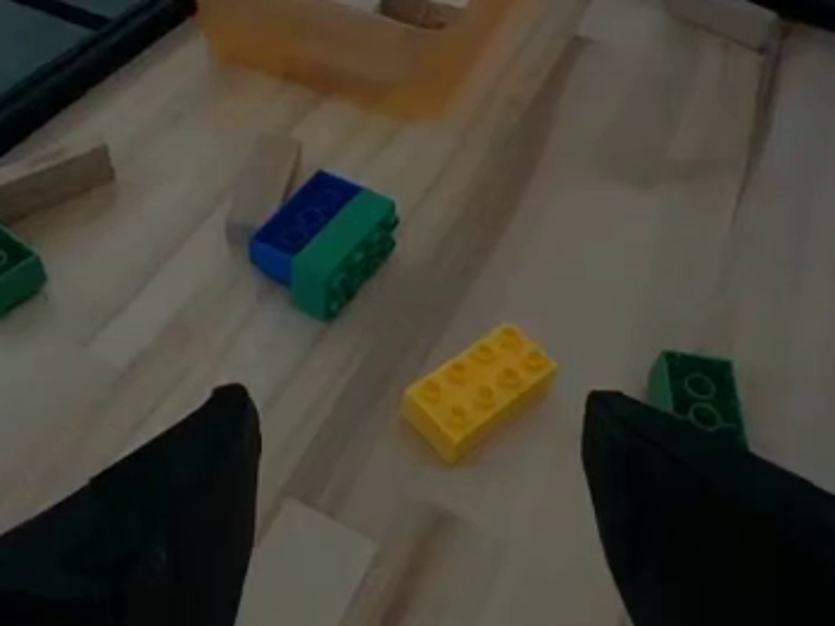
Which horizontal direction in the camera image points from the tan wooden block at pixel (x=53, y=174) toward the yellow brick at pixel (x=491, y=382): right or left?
right
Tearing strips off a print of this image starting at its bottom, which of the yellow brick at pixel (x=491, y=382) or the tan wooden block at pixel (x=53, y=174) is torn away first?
the yellow brick
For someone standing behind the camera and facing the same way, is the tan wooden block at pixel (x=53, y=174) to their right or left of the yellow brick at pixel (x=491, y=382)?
left
